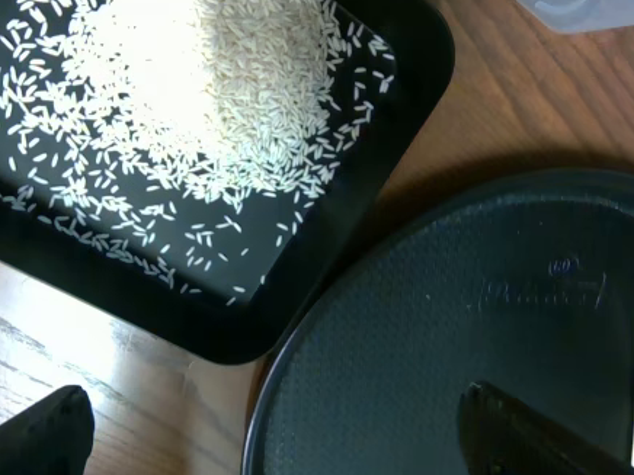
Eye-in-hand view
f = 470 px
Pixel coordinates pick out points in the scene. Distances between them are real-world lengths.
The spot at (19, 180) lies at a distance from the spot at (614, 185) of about 32.3 cm.
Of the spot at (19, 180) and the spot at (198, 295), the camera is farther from the spot at (198, 295).
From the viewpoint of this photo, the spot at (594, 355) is 32.8 cm away.
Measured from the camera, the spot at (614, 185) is 28.9 cm away.
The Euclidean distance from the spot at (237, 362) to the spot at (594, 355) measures 24.6 cm.
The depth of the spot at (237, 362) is 22.2 cm.
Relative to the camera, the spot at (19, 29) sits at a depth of 19.9 cm.
